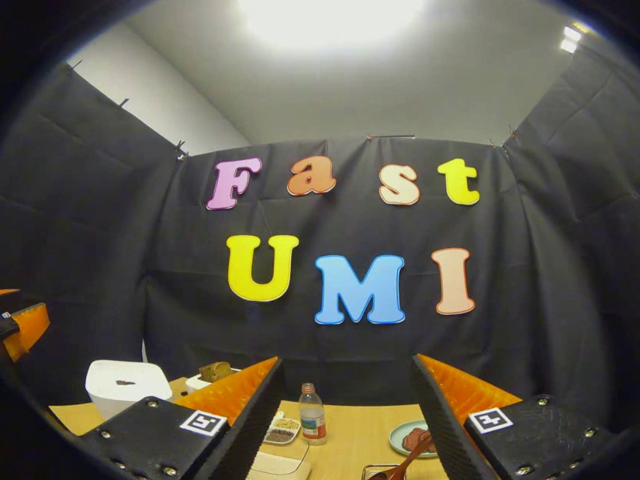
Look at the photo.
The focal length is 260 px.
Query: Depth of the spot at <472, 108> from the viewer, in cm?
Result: Approximately 186.7 cm.
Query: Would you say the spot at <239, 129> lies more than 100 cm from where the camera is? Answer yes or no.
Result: Yes.
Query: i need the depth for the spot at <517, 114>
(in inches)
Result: Approximately 63.6 in.
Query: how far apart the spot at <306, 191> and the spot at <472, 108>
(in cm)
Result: Approximately 216.4 cm.
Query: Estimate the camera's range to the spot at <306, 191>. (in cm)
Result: Approximately 116.4 cm.
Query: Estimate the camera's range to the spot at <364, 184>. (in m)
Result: Approximately 1.134 m.
